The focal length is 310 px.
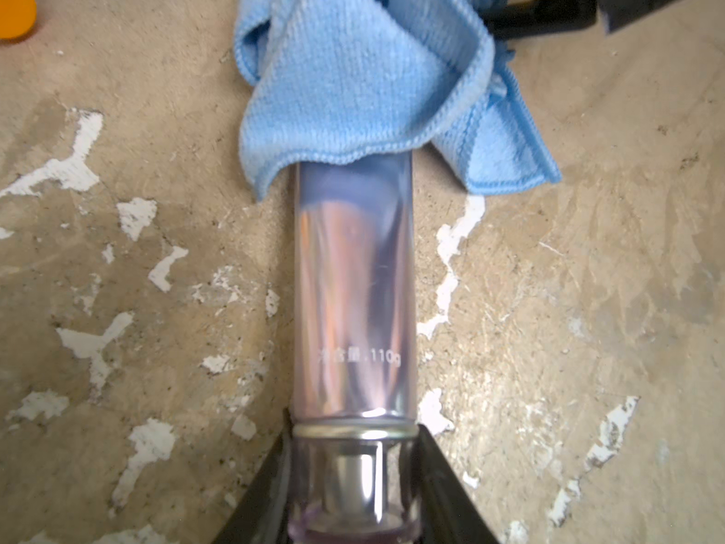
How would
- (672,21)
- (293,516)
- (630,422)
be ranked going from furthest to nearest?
1. (672,21)
2. (630,422)
3. (293,516)

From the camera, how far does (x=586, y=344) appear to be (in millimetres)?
132

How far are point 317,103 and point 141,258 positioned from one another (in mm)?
81

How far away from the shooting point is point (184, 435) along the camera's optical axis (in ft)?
0.325

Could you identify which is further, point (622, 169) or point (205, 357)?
point (622, 169)

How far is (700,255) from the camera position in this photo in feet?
0.511

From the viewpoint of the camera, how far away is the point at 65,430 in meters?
0.094

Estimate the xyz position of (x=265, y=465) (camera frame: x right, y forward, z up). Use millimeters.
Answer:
(-22, 70, -41)

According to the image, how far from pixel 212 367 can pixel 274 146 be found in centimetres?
7.4

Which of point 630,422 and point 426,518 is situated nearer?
point 426,518

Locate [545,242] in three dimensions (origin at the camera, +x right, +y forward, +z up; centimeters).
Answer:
(8.3, 14.2, 1.3)

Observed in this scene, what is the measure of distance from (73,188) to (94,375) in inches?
2.56

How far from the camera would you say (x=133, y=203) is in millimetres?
115

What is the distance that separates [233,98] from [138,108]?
0.123 ft

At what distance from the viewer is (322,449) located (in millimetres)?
74

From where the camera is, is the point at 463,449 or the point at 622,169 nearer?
the point at 463,449

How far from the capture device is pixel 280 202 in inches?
4.91

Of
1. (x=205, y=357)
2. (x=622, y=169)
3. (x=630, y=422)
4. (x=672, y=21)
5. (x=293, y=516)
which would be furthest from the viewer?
(x=672, y=21)

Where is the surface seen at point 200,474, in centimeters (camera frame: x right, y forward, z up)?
(-5.1, 9.7, -6.0)

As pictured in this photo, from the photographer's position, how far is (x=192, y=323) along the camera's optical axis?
108 mm

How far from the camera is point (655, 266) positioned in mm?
149

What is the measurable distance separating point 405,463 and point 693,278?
172mm

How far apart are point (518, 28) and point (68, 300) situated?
178 mm
